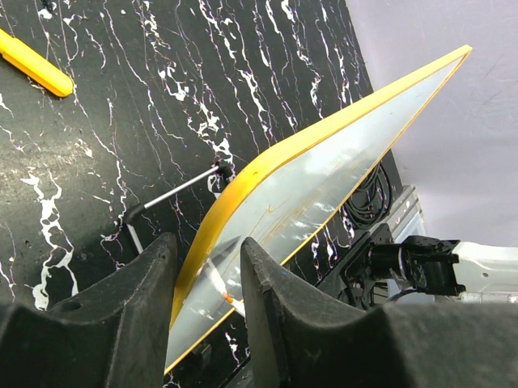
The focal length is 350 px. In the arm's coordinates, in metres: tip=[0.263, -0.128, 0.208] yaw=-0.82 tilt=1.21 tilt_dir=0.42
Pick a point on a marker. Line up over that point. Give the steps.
Marker: at (17, 52)
Where the gripper would land: (56, 253)
Error right in the picture ~ -0.051 m
Error up in the picture ~ 0.158 m
Picture right, in the arm's axes = (cos(yaw), sin(yaw)) = (cos(-0.82), sin(-0.82)) = (0.682, -0.731)
Picture up, in the arm's axes = (-sin(yaw), cos(yaw)) = (0.731, 0.682)
Move = error right * picture right + error up * picture up = -0.051 * (0.682, -0.731) + 0.158 * (0.731, 0.682) = (0.081, 0.145) m
Goal = tip + move = (0.263, -0.128) + (0.081, 0.145) = (0.344, 0.017) m
Length of the move = sqrt(0.081**2 + 0.145**2) = 0.166 m
Already lined up (within 0.02 m)? 0.166 >= 0.02, so no
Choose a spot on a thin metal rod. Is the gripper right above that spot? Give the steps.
Thin metal rod: at (212, 170)
Where the gripper would land: (56, 253)
Error right in the picture ~ 0.171 m
Error up in the picture ~ 0.106 m
Picture right, in the arm's axes = (cos(yaw), sin(yaw)) = (cos(-0.82), sin(-0.82)) = (0.682, -0.731)
Picture up, in the arm's axes = (-sin(yaw), cos(yaw)) = (0.731, 0.682)
Move = error right * picture right + error up * picture up = 0.171 * (0.682, -0.731) + 0.106 * (0.731, 0.682) = (0.194, -0.053) m
Goal = tip + move = (0.263, -0.128) + (0.194, -0.053) = (0.457, -0.181) m
Length of the move = sqrt(0.194**2 + (-0.053)**2) = 0.201 m
Lined up (within 0.02 m)? 0.201 >= 0.02, so no
